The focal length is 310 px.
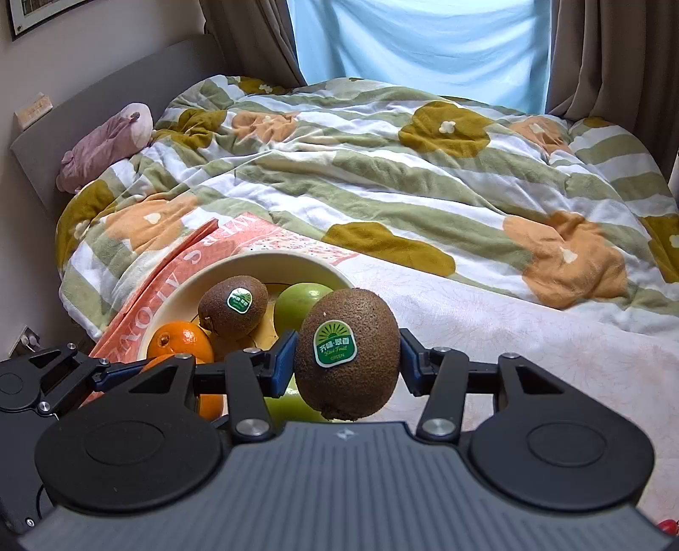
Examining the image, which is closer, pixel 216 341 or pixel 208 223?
pixel 216 341

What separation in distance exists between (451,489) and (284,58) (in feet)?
5.091

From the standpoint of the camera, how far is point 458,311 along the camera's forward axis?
0.257 m

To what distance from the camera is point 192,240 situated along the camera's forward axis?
0.351 metres

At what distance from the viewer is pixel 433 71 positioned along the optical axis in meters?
1.139

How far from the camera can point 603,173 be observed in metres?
0.650

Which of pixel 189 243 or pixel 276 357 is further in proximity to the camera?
pixel 189 243

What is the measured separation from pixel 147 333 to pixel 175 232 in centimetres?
53.1

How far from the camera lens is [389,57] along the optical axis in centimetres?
117.6

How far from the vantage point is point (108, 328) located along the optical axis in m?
0.239

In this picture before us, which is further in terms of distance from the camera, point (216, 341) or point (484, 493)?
point (216, 341)

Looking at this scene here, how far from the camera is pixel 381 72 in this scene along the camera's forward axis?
1240mm

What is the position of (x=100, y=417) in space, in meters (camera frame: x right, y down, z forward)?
(-0.053, 0.035, 0.048)

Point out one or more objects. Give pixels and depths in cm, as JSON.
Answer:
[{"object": "pink plush toy", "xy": [106, 144], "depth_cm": 76.3}, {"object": "flowered striped duvet", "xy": [382, 170], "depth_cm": 70.7}, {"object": "bowl", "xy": [187, 288], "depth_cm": 26.7}]

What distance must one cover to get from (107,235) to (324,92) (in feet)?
3.078

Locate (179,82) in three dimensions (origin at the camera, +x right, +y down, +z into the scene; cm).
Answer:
(-70.8, -77.0, 107.2)

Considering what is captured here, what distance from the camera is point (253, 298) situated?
24.5cm

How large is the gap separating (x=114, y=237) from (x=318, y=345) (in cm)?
76.3
